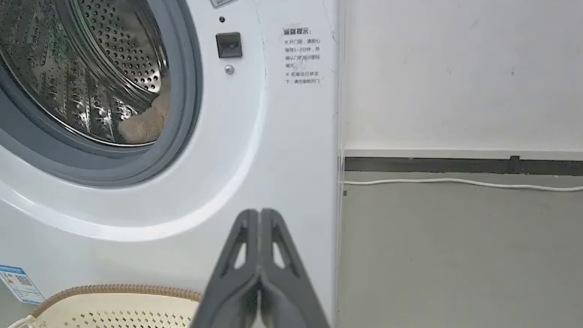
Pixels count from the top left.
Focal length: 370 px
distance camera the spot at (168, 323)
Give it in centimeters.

Its depth is about 53.1 cm.

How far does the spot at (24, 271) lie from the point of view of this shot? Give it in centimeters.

The depth is 57.2 cm.

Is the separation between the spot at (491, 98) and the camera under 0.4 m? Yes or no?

no

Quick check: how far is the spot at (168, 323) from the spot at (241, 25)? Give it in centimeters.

Just about 44.4 cm.

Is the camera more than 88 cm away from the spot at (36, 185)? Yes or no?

no

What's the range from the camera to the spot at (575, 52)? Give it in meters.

Maybe 0.783 m.

